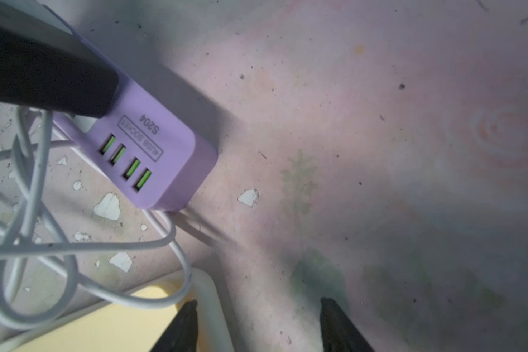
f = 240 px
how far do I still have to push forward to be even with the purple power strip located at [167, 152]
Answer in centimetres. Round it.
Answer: 6 cm from the fingertips.
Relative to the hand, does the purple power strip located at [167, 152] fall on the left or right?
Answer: Hmm, left.
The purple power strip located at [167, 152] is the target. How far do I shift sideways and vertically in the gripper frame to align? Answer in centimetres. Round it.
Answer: It's 5 cm to the left and 4 cm up.
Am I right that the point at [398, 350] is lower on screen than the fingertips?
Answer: Yes.
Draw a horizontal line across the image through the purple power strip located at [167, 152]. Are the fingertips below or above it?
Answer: In the image, the fingertips are below the purple power strip located at [167, 152].
